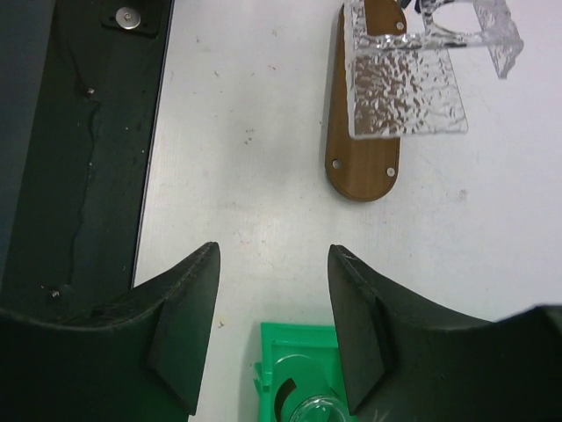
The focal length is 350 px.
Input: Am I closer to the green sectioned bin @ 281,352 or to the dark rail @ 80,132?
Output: The green sectioned bin
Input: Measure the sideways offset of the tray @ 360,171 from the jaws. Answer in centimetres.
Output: 10.9 centimetres right
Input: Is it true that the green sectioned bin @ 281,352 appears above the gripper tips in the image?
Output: No
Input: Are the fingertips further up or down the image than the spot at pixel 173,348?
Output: Up
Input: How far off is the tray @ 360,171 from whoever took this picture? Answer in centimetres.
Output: 45.3 centimetres
